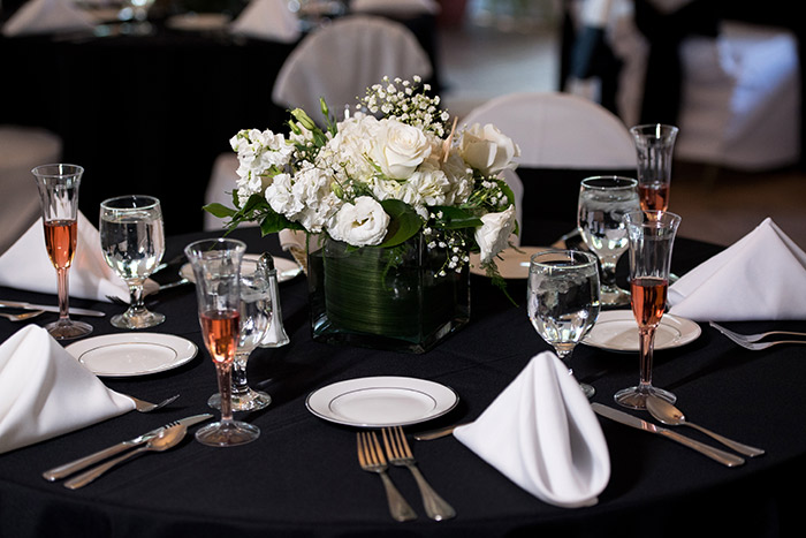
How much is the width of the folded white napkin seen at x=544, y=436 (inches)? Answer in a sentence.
The folded white napkin seen at x=544, y=436 is roughly 5.3 inches across.
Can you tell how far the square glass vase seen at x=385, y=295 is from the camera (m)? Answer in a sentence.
The z-distance from the camera to the square glass vase seen at x=385, y=295 is 1.776 meters.
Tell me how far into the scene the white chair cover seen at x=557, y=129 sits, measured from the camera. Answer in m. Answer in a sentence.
Looking through the camera, the white chair cover seen at x=557, y=129 is about 2.787 meters away.
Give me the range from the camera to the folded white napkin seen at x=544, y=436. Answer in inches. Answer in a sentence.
From the viewpoint of this photo, the folded white napkin seen at x=544, y=436 is 58.0 inches away.
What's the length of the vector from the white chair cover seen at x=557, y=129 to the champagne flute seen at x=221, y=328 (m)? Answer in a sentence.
The distance separating the white chair cover seen at x=557, y=129 and the champagne flute seen at x=221, y=328 is roughly 1.388 meters.
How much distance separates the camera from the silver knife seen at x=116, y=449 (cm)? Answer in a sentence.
The distance from the camera to the silver knife seen at x=116, y=449 is 151.8 centimeters.
